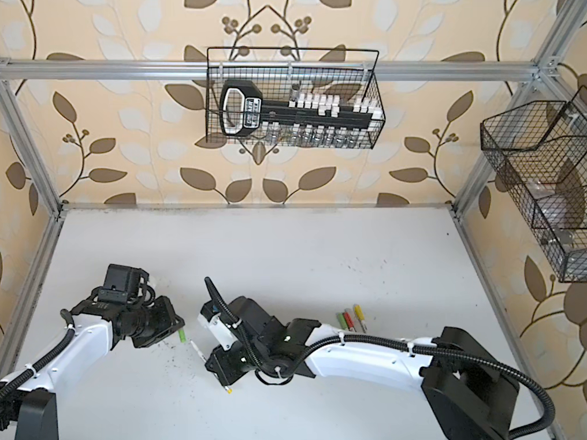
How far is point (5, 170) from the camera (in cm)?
105.6
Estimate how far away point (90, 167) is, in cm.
118.6
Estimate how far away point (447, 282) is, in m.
1.066
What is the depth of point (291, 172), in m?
1.191
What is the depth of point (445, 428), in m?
0.492
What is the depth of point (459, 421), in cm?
46.8
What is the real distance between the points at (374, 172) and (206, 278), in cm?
71.3
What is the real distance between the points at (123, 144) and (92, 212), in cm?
24.2
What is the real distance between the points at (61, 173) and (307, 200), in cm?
71.4
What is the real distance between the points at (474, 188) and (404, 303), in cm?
43.5
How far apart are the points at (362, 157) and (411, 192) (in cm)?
21.7
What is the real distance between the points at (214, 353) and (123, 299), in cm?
18.4
